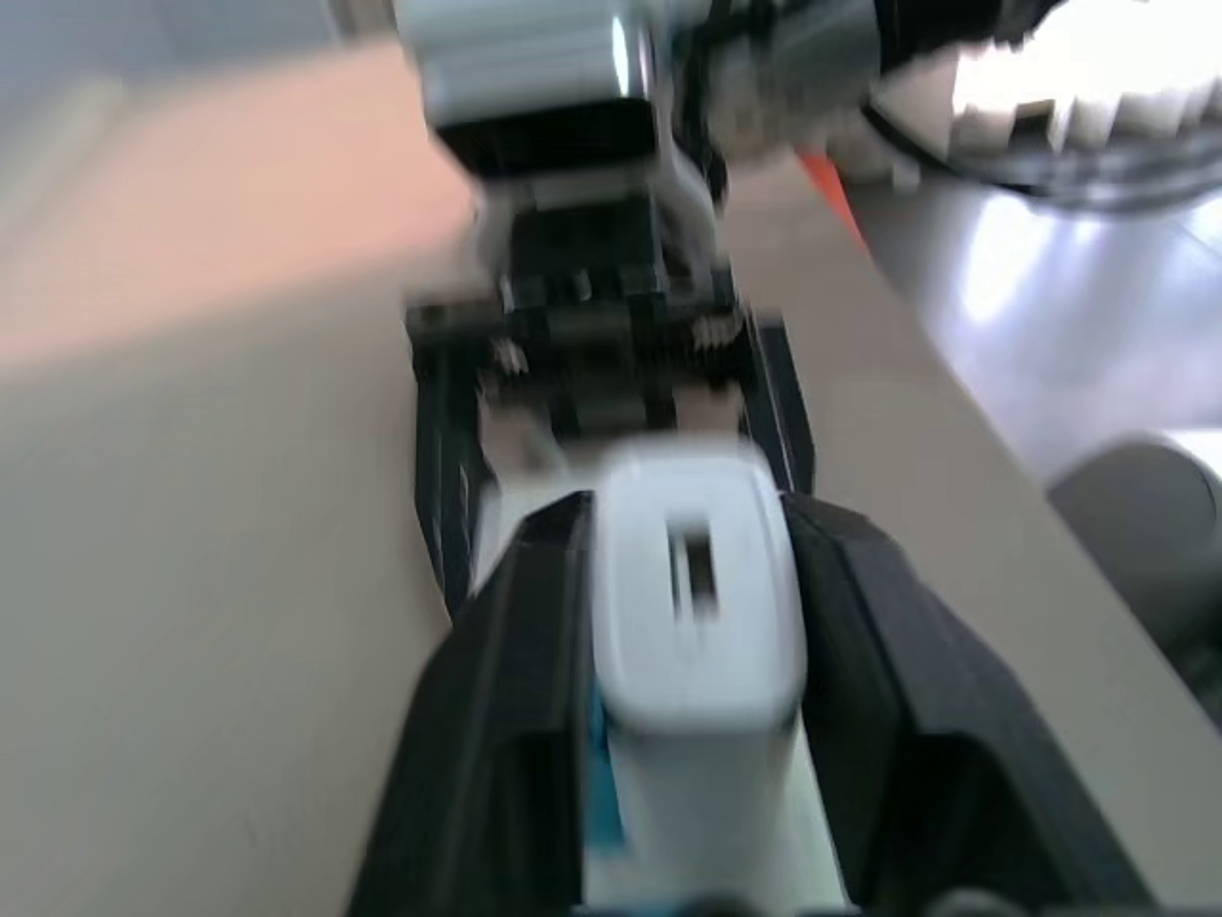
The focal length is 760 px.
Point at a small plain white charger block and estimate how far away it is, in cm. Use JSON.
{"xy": [697, 606], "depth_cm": 7.8}
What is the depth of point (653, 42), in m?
0.126
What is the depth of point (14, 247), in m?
0.345
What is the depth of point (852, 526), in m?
0.083
